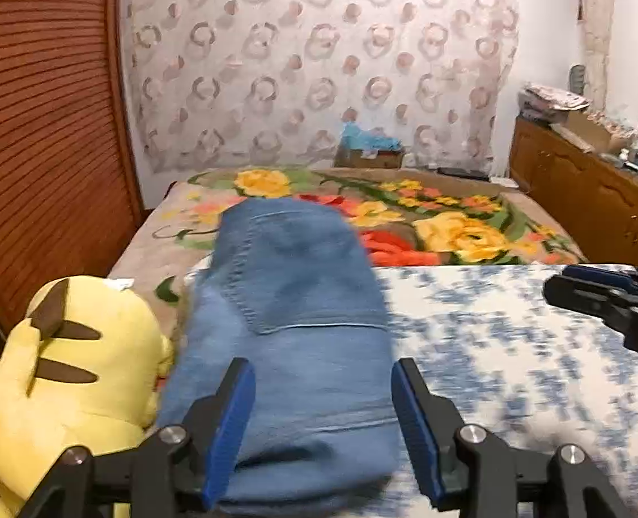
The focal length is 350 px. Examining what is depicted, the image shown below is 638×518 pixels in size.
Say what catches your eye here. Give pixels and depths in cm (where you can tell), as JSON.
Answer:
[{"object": "yellow plush toy", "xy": [74, 384], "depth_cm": 33.8}, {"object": "white-and-blue floral cover", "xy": [527, 356], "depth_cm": 28.2}, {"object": "brown slatted wardrobe", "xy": [0, 129]}, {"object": "blue denim pants", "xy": [295, 333], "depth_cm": 23.9}, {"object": "wooden dresser", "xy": [607, 197], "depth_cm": 123.3}, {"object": "flowered blanket", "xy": [442, 226], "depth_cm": 106.0}]

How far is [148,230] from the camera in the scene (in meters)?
0.925

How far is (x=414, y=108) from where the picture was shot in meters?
1.866

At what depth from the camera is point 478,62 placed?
1.667 meters

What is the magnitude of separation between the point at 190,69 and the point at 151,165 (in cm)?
63.9

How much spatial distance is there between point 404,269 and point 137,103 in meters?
1.978

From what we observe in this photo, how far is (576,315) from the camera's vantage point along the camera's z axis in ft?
1.072

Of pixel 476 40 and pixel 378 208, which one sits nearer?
pixel 378 208

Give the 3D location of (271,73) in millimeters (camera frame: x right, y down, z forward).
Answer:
(-261, -1018, 1708)

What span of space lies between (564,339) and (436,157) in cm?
192.5

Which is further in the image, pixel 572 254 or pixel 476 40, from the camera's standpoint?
pixel 476 40

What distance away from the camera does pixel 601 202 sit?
50.36 inches

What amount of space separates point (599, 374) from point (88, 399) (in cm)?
58.6

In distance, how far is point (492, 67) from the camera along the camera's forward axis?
1.673 metres

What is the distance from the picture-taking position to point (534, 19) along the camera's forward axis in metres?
1.496

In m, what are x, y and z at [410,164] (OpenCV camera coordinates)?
(0.564, -0.592, 2.059)

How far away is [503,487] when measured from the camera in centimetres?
5.3

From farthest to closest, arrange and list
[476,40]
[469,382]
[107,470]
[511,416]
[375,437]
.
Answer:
[476,40] > [469,382] > [511,416] > [375,437] > [107,470]
